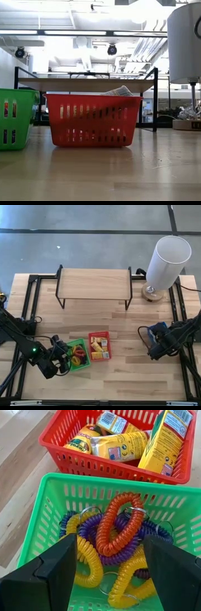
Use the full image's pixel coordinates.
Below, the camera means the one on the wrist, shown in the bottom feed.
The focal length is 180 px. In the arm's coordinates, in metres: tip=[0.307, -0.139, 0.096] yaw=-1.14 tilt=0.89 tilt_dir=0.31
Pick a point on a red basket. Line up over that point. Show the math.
Red basket: at (64, 446)
Where the gripper would land: (97, 563)
Gap right in the picture ≈ -0.037 m
Gap up in the picture ≈ 0.123 m
Picture right, in the arm's axes = (cos(yaw), sin(yaw)) = (cos(-1.14), sin(-1.14)) = (0.418, -0.909)
Picture up, in the arm's axes = (-sin(yaw), cos(yaw)) = (0.909, 0.418)
Move = gap right * picture right + gap up * picture up = -0.037 * (0.418, -0.909) + 0.123 * (0.909, 0.418) = (0.096, 0.085) m
New position = tip + move = (0.307, -0.139) + (0.096, 0.085) = (0.403, -0.054) m
Length of the move = sqrt(0.096^2 + 0.085^2) = 0.128 m
Already lined up (within 0.02 m)? 0.128 >= 0.02, so no
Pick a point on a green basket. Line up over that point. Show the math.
Green basket: at (198, 530)
Where the gripper would land: (97, 563)
Gap right in the picture ≈ 0.091 m
Gap up in the picture ≈ 0.030 m
Picture right, in the arm's axes = (cos(yaw), sin(yaw)) = (cos(-1.14), sin(-1.14)) = (0.418, -0.909)
Picture up, in the arm's axes = (-sin(yaw), cos(yaw)) = (0.909, 0.418)
Move = gap right * picture right + gap up * picture up = 0.091 * (0.418, -0.909) + 0.030 * (0.909, 0.418) = (0.065, -0.070) m
New position = tip + move = (0.307, -0.139) + (0.065, -0.070) = (0.372, -0.209) m
Length of the move = sqrt(0.065^2 + (-0.070)^2) = 0.096 m
Already lined up (within 0.02 m)? 0.096 >= 0.02, so no
